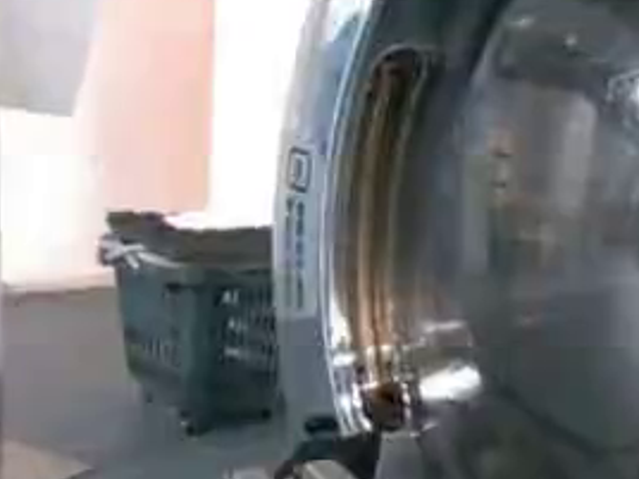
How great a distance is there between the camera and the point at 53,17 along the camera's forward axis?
62.47 inches

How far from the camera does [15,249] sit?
3.179 meters

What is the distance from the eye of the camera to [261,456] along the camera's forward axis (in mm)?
1638

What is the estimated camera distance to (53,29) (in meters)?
1.590

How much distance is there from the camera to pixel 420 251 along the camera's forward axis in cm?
44.0

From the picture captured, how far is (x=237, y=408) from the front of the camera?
178.9 centimetres

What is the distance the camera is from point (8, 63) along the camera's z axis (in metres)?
1.544
